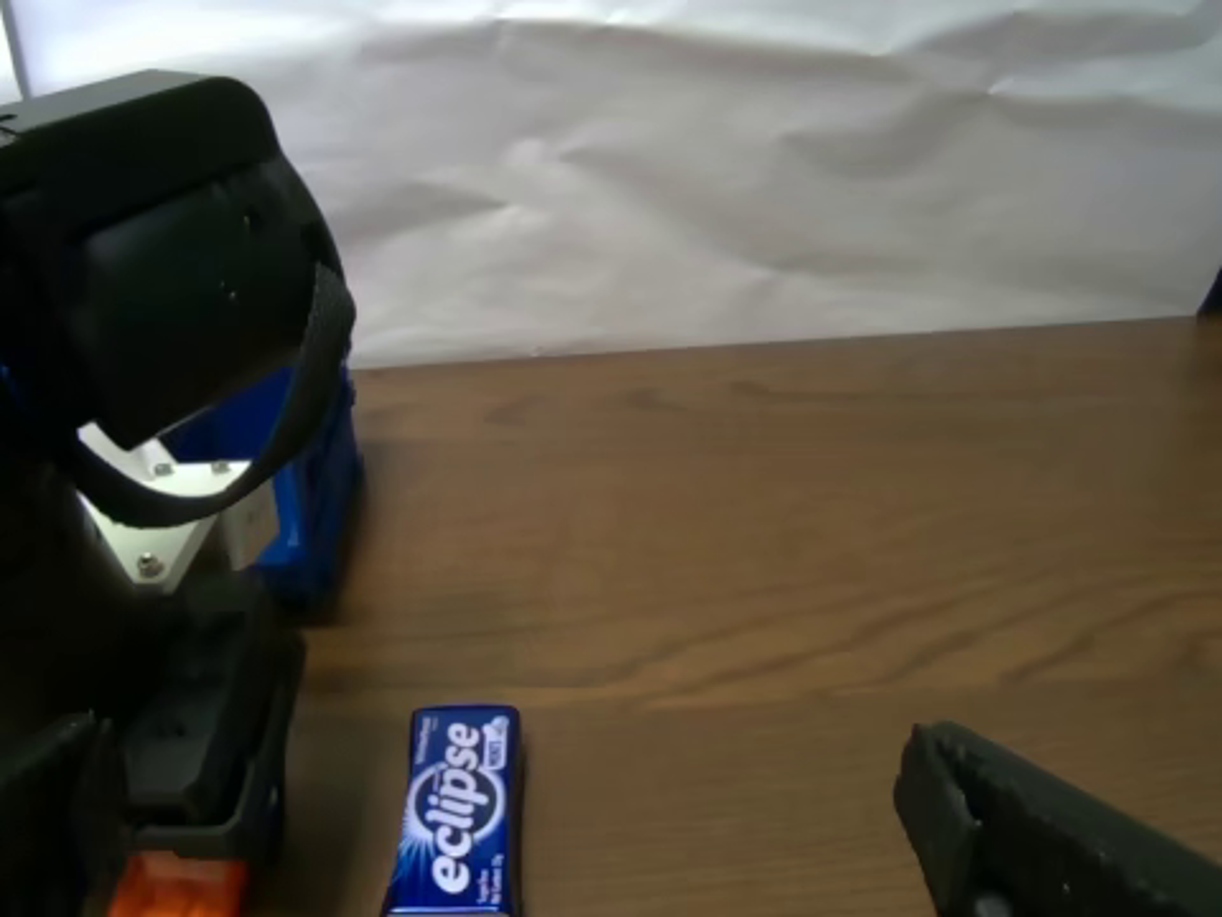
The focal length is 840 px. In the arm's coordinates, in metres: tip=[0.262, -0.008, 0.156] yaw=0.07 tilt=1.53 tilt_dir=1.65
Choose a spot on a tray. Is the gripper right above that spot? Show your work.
Tray: pixel (309, 485)
Going straight down, the gripper lands: below the image
Offset right in the image: about -0.106 m
Offset up in the image: about 0.238 m
Image right, in the arm's axes = (cos(yaw), sin(yaw)) = (cos(0.07), sin(0.07)) = (0.998, 0.070)
Image up, in the arm's axes = (-sin(yaw), cos(yaw)) = (-0.070, 0.998)
Move = offset right * image right + offset up * image up = -0.106 * (0.998, 0.070) + 0.238 * (-0.070, 0.998) = (-0.122, 0.230) m
Goal = tip + move = (0.262, -0.008) + (-0.122, 0.230) = (0.140, 0.222) m
Distance to move = sqrt((-0.122)^2 + 0.230^2) = 0.260 m
Lined up (within 0.02 m)? 0.260 >= 0.02, so no
